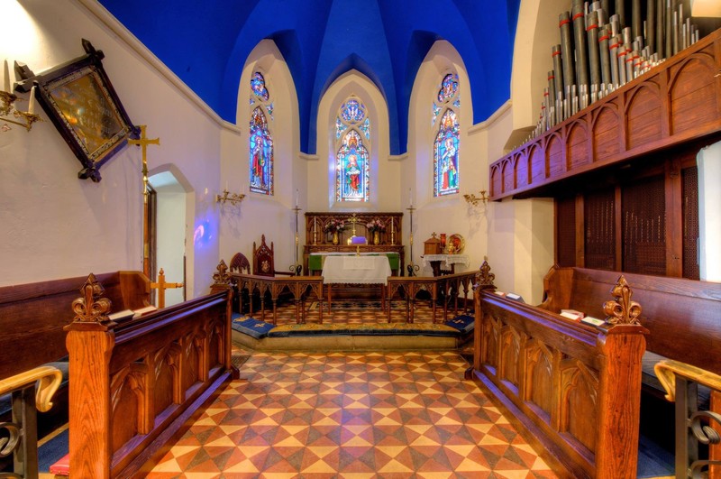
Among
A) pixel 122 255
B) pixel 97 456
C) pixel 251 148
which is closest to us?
pixel 97 456

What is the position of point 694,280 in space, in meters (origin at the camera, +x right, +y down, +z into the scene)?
(2.76, 0.34, 2.91)

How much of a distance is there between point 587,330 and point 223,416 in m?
2.98

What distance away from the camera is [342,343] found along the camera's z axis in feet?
16.6

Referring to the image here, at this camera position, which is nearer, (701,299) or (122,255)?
(701,299)

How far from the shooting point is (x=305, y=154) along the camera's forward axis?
412 inches

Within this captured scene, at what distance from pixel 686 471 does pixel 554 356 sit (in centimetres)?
100

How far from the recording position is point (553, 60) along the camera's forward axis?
498 centimetres

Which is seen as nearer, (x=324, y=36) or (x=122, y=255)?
(x=122, y=255)

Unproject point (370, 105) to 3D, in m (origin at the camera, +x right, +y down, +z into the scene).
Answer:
(0.33, -4.23, 11.15)

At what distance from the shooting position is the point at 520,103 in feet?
19.2

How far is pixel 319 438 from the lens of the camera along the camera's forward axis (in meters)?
2.76

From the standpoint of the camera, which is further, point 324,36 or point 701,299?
point 324,36

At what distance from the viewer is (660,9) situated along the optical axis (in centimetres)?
371

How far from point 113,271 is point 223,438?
2.60m

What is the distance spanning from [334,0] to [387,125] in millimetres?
3600

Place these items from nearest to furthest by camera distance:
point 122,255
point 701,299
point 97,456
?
point 97,456
point 701,299
point 122,255

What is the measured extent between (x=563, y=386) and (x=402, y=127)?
363 inches

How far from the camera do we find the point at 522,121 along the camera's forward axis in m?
5.83

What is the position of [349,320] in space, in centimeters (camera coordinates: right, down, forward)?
(-19, 138, 598)

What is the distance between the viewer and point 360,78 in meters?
11.0

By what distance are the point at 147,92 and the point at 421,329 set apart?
506 cm

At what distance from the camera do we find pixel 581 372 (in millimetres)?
2273
